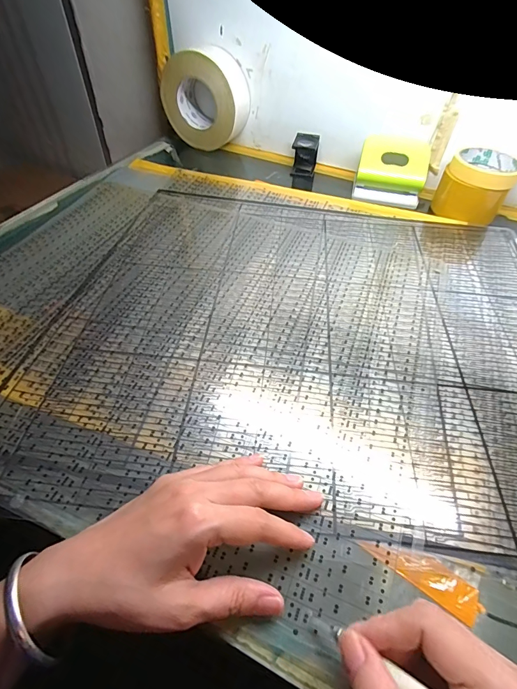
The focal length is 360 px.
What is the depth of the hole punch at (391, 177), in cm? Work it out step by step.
Endpoints: (358, 164), (427, 177)
Physical size ≈ 10.6 cm
Size in the image = √((427 - 358)² + (177 - 164)²) = 70 px
Distance from the camera = focal length · physical size / size in the image = 360 · 10.6 / 70 = 54.5 cm
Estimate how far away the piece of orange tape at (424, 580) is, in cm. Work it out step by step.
Endpoints: (357, 541), (473, 627)
Physical size ≈ 9.3 cm
Size in the image = √((473 - 357)² + (627 - 541)²) = 144 px
Distance from the camera = focal length · physical size / size in the image = 360 · 9.3 / 144 = 23.3 cm
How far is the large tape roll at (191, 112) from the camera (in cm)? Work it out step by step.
Endpoints: (205, 47), (204, 151)
Physical size ≈ 18.2 cm
Size in the image = √((205 - 204)² + (151 - 47)²) = 104 px
Distance from the camera = focal length · physical size / size in the image = 360 · 18.2 / 104 = 63.0 cm
